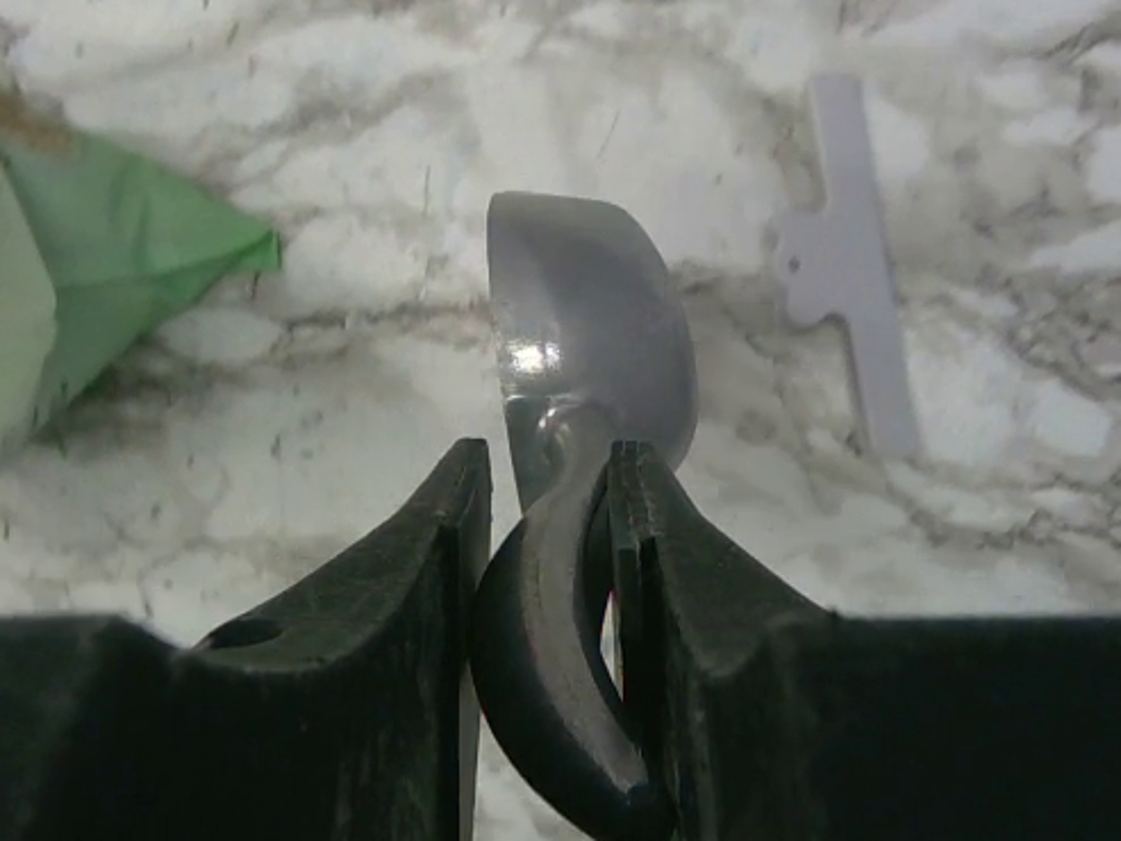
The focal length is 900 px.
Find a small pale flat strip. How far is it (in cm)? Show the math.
Location: (858, 262)
Edges: (778, 279), (888, 261)
Span in pixels = sqrt((888 - 778)^2 + (279 - 261)^2) = 111 px
Real span ≈ 4.3 cm
Distance from the camera = focal length * real span / span in pixels = 900 * 4.3 / 111 = 34.9 cm
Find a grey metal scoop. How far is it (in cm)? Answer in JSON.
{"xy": [587, 330], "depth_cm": 17.8}
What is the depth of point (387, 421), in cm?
38.4
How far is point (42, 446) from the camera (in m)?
0.424
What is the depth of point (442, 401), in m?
0.379
